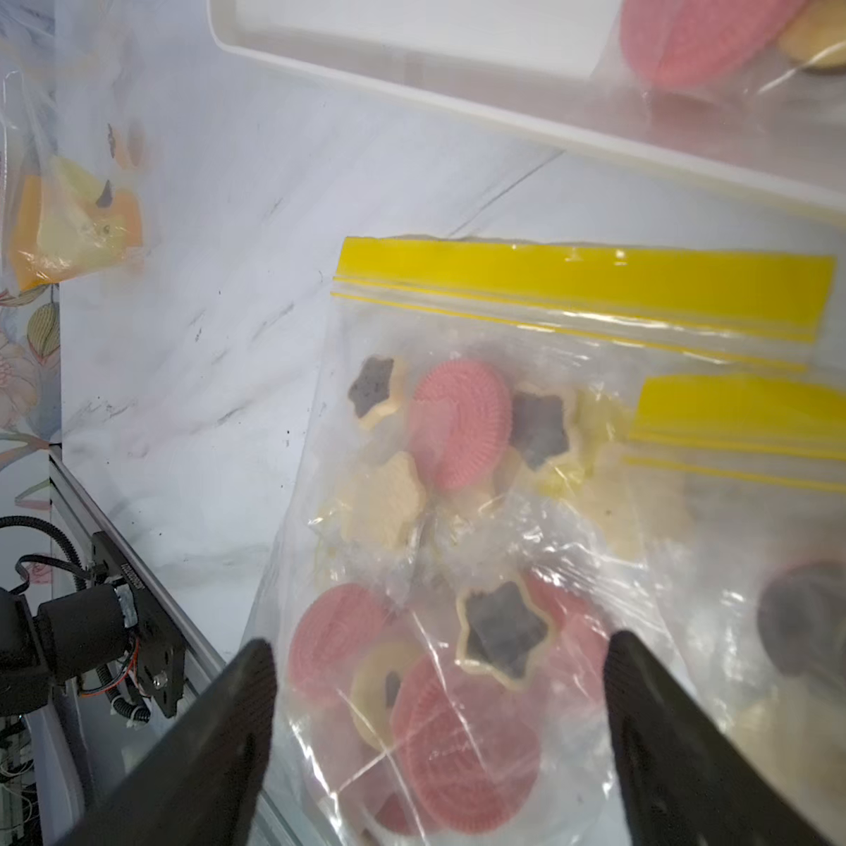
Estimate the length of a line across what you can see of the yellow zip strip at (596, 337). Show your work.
Physical span: about 17.5 cm
Opposite edges: (335, 297), (806, 370)
Apparent span = sqrt((806 - 335)^2 + (370 - 297)^2) = 477 px
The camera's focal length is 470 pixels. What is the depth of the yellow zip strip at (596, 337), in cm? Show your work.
Distance = focal length * physical span / apparent span = 470 * 17.5 / 477 = 17.2 cm
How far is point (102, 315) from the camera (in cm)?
45.0
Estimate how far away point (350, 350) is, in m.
0.217
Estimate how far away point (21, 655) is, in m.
0.337
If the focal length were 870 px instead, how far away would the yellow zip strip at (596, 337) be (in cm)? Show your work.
Distance = focal length * physical span / apparent span = 870 * 17.5 / 477 = 31.9 cm
